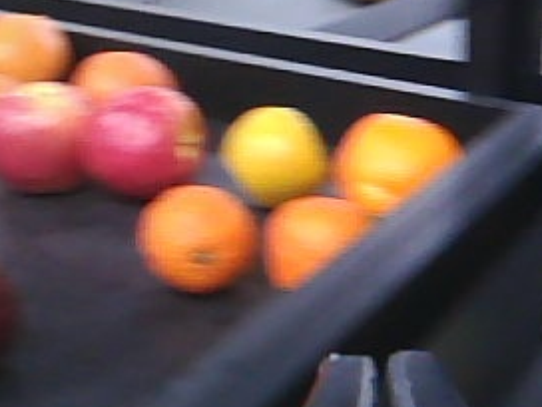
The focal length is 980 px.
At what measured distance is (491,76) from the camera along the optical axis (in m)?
0.868

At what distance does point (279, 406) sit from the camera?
18.99 inches

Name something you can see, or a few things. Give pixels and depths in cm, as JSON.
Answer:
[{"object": "black rail", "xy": [242, 396], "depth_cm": 48.1}, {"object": "pink-red apples", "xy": [90, 140], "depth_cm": 82.2}]

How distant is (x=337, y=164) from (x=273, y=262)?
243 millimetres

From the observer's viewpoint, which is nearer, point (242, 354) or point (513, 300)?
point (242, 354)

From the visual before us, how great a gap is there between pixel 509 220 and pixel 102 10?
675 mm

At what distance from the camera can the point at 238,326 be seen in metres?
0.665

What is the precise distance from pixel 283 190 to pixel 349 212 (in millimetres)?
143

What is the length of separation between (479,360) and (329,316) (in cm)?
12.2

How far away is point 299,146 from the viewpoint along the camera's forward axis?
79.1cm

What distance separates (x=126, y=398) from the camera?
1.963 feet

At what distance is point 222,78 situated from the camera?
1010 mm

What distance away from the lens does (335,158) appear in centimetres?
91.8

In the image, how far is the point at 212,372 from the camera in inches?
19.74

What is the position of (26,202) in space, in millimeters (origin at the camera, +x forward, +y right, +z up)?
(862, -205, 1)

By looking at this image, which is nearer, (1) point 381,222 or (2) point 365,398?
(2) point 365,398

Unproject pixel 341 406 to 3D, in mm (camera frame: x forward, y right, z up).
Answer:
(102, 7, -21)
